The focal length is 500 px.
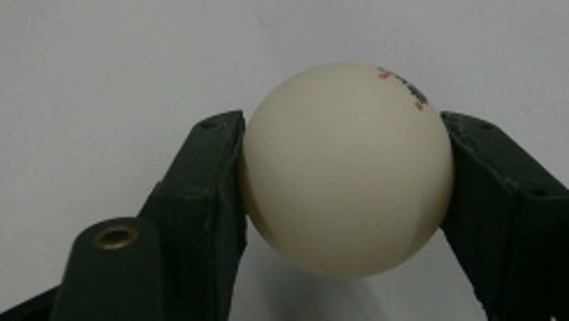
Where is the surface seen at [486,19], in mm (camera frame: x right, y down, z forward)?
(71, -50, 172)

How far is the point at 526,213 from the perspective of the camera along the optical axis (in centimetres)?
6.3

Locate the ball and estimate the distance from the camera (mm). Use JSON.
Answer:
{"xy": [345, 169], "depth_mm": 69}

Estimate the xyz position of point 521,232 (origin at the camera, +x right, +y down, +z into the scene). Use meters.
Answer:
(0.031, 0.009, 0.064)

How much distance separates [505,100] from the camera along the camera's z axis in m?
0.16

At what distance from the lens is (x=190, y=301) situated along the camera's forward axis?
68mm

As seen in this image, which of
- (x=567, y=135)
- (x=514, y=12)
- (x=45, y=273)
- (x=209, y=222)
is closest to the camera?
(x=209, y=222)

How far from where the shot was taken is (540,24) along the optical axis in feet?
0.56

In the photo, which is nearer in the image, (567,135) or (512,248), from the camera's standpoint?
(512,248)

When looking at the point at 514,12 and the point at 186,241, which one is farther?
the point at 514,12

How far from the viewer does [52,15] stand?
16.2cm

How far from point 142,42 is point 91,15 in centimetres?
2.1

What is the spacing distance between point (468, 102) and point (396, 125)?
0.10 meters

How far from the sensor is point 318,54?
0.528 feet

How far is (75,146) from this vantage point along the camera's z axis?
143 mm

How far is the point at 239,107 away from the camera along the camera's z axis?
0.496ft

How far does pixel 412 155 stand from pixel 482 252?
0.060 ft

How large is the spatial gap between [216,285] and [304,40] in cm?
11.1
